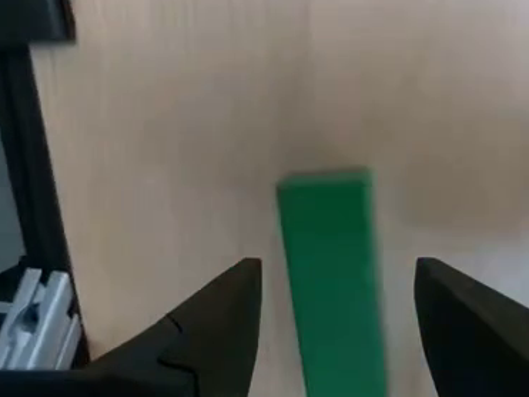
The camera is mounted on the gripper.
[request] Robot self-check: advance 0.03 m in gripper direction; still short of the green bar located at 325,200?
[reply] nope
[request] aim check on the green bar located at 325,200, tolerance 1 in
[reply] yep
